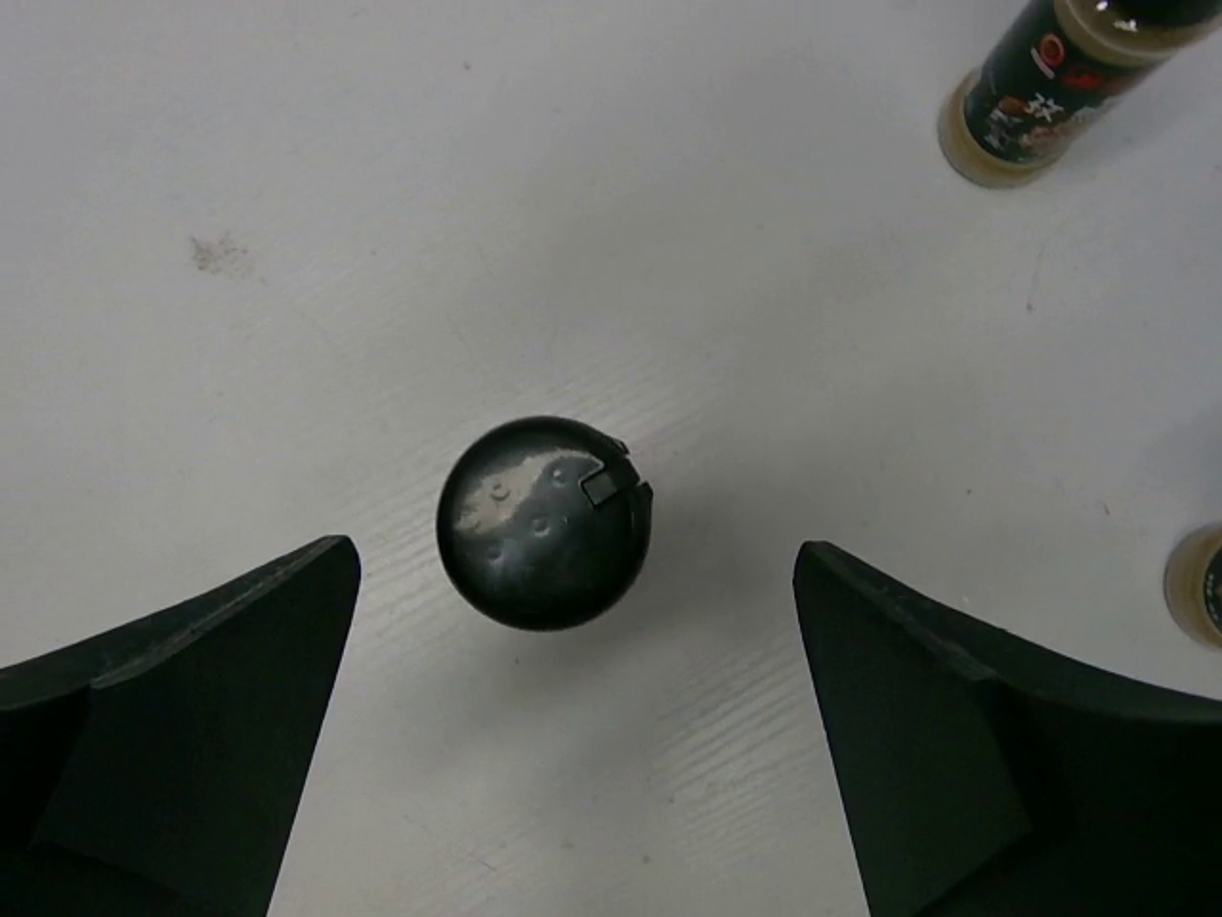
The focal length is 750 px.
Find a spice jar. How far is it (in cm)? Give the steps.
Pixel: (1194, 564)
Edges: (1193, 533), (1193, 635)
Apparent size = 635 - 533 = 102 px
Actual size ≈ 3.1 cm
Depth = focal length · actual size / apparent size = 750 · 3.1 / 102 = 22.8 cm
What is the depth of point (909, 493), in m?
0.237
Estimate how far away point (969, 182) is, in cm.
24.1
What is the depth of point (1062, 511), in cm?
23.4
